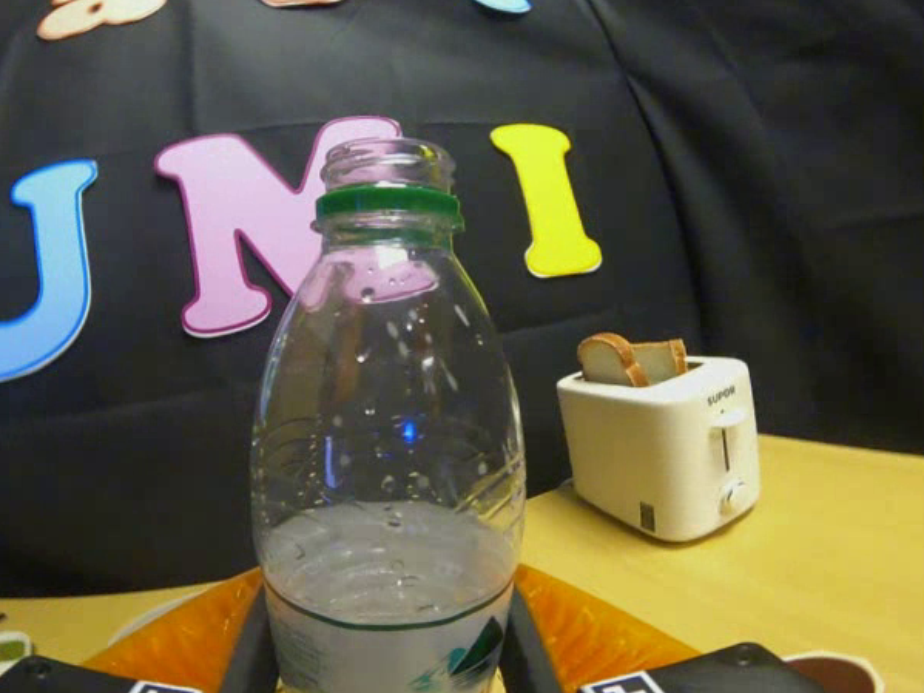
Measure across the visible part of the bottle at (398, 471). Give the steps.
Real span ~ 5.8 cm
Opposite edges: (253, 471), (525, 471)
Span in the image = 525 - 253 = 272 px
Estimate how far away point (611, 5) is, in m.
0.81
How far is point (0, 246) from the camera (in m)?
0.50
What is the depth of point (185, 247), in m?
0.57
